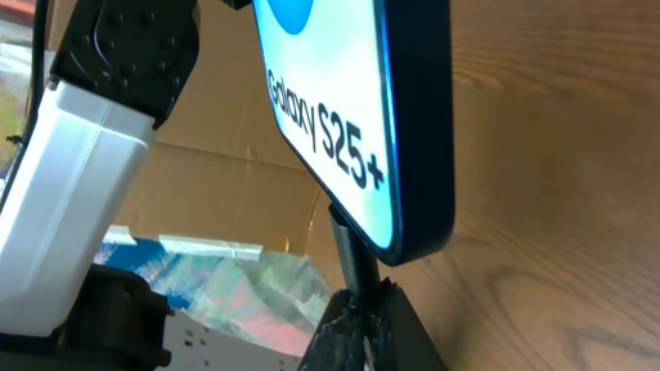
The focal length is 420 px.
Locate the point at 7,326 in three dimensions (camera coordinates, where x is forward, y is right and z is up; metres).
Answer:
(0.268, -0.195, -0.085)

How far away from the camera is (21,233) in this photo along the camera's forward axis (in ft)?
0.786

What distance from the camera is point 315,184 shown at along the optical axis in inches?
39.92

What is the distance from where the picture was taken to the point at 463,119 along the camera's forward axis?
1.832 ft

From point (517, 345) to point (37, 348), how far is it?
0.408 meters

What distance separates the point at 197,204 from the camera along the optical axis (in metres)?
0.940

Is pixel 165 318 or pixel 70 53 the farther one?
pixel 165 318

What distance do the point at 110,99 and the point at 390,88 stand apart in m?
0.213

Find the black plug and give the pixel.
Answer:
[350, 244]

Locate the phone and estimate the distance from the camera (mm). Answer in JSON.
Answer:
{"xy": [333, 79], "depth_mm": 55}

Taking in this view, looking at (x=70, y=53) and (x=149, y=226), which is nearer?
(x=70, y=53)

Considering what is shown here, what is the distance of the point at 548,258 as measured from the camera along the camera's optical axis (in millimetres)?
401

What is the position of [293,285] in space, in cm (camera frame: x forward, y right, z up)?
(108.4, -8.9, -25.3)

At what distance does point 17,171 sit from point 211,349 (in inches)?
9.53

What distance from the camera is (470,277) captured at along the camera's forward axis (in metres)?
0.498

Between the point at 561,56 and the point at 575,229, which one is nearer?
the point at 575,229

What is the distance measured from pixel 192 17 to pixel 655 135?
1.173ft

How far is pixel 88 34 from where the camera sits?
0.670ft

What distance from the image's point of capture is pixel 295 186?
0.999m
